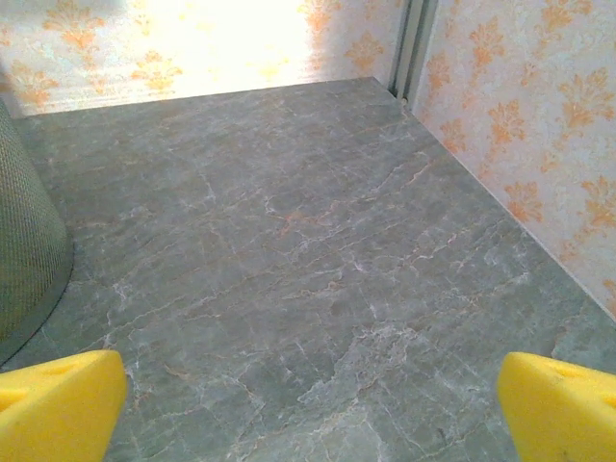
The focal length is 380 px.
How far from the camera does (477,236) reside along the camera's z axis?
1.122 ft

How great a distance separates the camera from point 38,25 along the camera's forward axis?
40.3 centimetres

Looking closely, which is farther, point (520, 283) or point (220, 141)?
point (220, 141)

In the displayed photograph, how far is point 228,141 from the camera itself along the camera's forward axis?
17.07 inches

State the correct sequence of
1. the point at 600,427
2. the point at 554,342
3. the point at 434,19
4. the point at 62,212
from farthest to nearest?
1. the point at 434,19
2. the point at 62,212
3. the point at 554,342
4. the point at 600,427

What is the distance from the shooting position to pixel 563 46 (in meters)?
0.337

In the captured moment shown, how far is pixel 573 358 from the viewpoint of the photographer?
0.262 m

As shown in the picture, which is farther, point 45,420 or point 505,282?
point 505,282

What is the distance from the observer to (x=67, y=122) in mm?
449

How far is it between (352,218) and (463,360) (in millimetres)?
152

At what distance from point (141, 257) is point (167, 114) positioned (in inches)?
9.25

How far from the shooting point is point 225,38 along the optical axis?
18.46 inches

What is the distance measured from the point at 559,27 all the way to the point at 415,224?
0.220m

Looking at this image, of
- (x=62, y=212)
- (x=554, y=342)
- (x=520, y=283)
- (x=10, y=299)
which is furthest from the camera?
(x=62, y=212)

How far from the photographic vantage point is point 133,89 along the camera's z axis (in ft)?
1.563

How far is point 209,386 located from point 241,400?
0.023 meters

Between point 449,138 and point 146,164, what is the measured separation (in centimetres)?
38.7

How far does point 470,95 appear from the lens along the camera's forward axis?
463 millimetres

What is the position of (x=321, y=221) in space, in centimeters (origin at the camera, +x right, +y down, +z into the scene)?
(0.9, -0.6, 34.8)

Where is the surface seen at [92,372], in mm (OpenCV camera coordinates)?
(-47, 31, 81)

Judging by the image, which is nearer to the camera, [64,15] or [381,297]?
[381,297]

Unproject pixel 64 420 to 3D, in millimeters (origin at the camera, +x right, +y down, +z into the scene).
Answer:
(-48, 37, 72)

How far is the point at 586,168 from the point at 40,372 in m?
0.412
